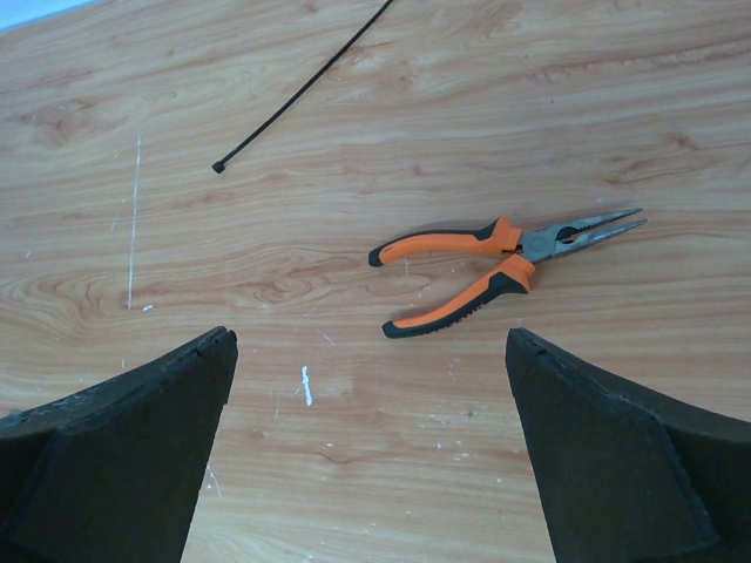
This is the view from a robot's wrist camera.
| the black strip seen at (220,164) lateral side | left |
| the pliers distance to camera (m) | 0.266 |
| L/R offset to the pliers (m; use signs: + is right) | 0.117 |
